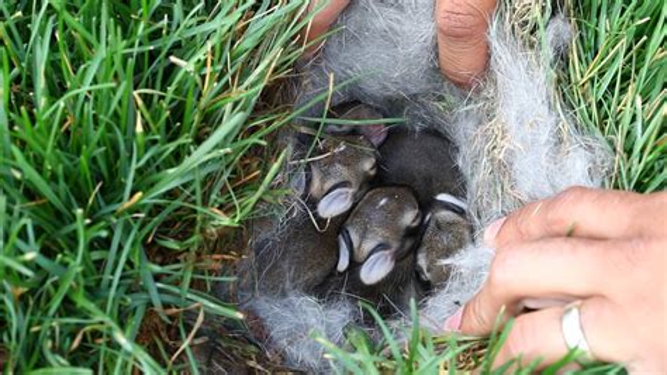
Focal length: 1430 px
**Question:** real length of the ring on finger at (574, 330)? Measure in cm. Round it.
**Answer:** 2

